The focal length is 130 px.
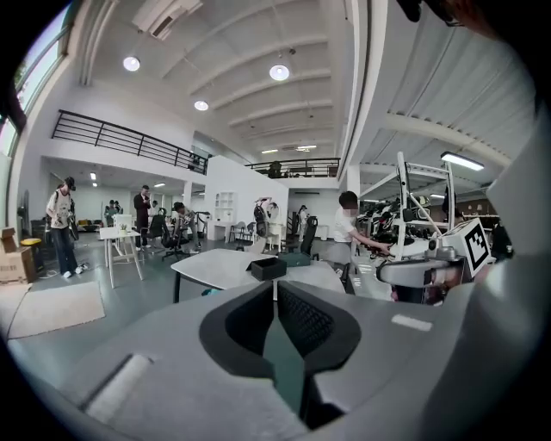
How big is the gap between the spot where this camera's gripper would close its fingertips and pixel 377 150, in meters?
3.35

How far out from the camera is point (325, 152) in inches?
276.32

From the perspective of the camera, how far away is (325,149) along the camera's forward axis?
22.890 ft

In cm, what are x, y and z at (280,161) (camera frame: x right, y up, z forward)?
(27.9, 276.4, 615.6)

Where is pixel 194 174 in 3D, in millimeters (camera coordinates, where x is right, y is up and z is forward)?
(-3458, 1839, 4934)

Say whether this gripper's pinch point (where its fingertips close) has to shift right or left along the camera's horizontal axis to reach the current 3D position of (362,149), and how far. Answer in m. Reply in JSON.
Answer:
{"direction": "right", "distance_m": 1.577}

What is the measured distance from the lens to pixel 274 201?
4425 mm

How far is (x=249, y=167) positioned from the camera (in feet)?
21.59

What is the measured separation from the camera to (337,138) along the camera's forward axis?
17.733ft

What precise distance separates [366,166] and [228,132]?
22.886 ft

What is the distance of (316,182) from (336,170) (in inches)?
40.70

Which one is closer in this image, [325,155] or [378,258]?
[378,258]

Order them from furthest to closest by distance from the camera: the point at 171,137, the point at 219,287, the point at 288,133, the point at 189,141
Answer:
the point at 288,133 → the point at 189,141 → the point at 171,137 → the point at 219,287

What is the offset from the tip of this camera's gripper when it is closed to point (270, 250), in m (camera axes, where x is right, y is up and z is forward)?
(-0.128, -0.985, 3.883)

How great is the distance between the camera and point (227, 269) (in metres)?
0.88

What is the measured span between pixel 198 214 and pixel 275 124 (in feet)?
19.28

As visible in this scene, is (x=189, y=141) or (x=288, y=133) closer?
(x=189, y=141)

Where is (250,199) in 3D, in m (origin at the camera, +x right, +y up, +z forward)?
(-0.899, 0.652, 4.700)

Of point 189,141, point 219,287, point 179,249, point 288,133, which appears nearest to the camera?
point 219,287

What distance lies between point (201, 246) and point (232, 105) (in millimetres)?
6361

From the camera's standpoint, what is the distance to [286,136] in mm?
6962

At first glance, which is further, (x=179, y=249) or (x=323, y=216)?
(x=323, y=216)

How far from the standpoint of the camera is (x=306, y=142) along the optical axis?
7130 mm

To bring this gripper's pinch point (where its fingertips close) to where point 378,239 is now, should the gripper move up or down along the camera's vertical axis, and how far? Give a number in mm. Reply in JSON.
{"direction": "down", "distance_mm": 241}

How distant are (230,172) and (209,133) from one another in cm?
267.2

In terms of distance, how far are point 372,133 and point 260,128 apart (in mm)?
6701

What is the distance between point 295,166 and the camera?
6048 millimetres
